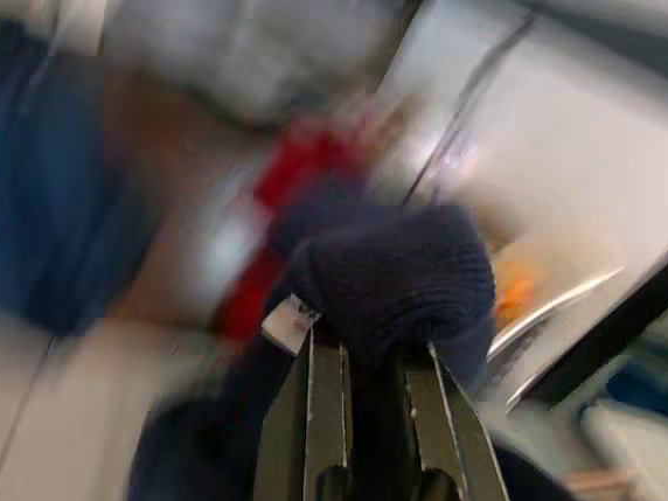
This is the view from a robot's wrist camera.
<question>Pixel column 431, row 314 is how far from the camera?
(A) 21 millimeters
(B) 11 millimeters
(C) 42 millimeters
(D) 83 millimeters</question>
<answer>D</answer>
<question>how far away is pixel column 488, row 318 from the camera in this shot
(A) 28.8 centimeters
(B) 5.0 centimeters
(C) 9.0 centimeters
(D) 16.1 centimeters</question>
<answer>C</answer>
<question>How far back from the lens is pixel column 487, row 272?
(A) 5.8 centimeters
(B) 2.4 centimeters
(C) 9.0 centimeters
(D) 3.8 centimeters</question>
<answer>C</answer>
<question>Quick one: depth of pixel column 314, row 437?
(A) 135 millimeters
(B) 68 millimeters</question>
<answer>B</answer>
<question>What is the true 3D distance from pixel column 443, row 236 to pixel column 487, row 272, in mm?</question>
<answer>11 millimeters</answer>
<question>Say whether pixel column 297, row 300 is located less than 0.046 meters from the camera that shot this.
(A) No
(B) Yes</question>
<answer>A</answer>
